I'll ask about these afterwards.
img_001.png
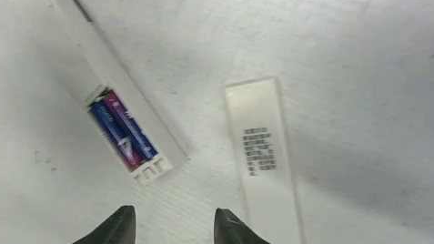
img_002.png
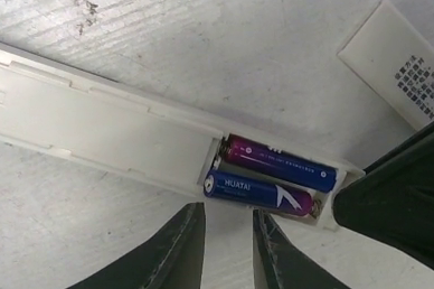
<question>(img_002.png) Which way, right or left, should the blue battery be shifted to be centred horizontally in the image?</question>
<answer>Left</answer>
